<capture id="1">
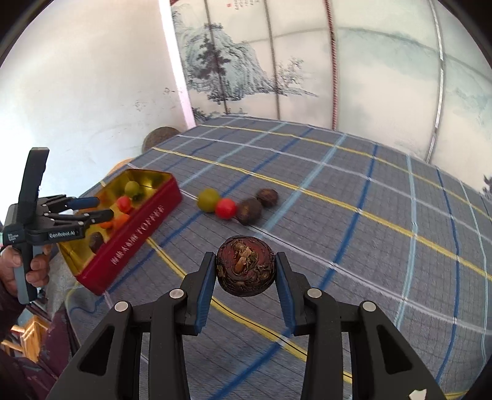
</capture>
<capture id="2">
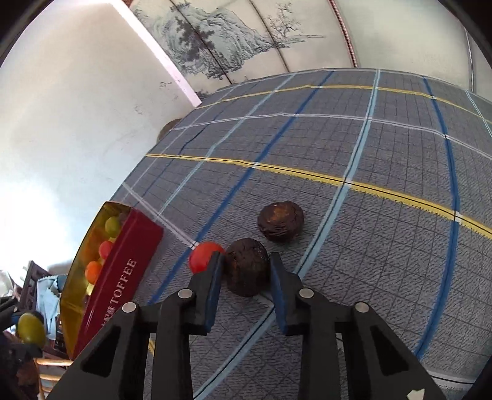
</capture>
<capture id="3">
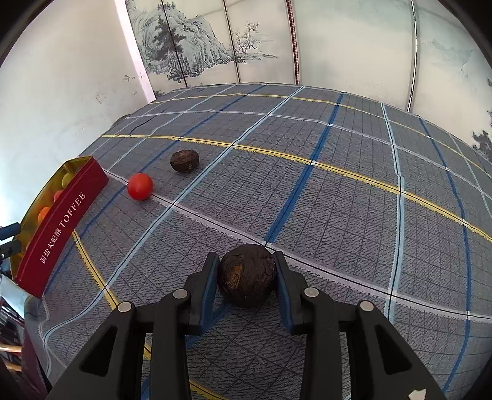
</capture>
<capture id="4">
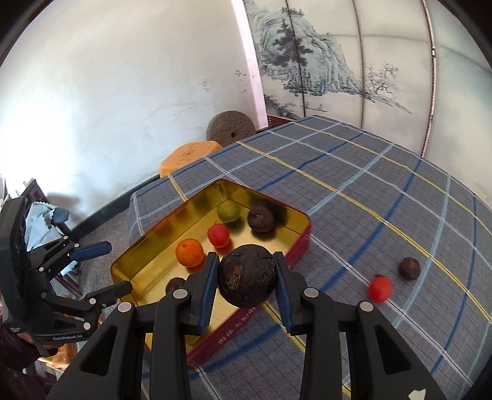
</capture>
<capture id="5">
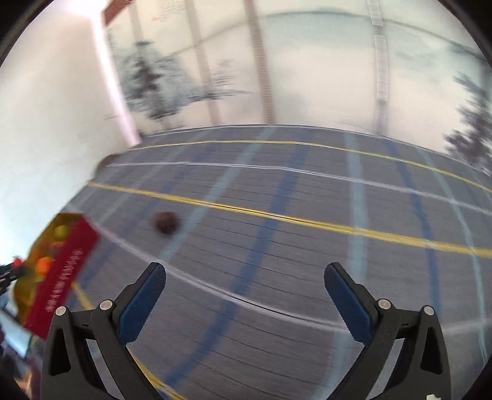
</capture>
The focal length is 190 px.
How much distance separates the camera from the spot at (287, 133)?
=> 428mm
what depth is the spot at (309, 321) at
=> 133mm
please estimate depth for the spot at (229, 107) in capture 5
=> 972mm
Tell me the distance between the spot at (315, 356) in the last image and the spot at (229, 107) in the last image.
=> 1116mm
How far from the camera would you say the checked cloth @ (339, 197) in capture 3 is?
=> 157mm
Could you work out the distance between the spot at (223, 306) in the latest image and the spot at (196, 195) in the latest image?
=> 185mm
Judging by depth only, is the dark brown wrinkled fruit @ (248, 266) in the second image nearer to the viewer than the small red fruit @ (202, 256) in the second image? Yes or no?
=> yes
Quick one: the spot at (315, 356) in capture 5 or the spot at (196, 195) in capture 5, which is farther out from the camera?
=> the spot at (196, 195) in capture 5
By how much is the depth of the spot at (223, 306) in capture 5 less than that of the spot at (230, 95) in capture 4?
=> 1354mm
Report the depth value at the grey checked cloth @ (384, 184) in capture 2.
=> 122mm
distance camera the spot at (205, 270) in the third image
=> 92mm
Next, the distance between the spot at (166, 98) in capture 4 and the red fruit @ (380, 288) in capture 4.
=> 1672mm
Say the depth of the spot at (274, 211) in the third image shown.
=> 158mm
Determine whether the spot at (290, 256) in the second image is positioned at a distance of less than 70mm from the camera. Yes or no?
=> no
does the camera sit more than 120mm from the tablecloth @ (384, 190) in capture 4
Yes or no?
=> yes
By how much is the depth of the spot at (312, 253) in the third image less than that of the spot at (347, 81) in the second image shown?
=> 117mm
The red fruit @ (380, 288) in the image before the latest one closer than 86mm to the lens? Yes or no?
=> no
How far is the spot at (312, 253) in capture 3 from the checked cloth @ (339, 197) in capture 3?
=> 62mm
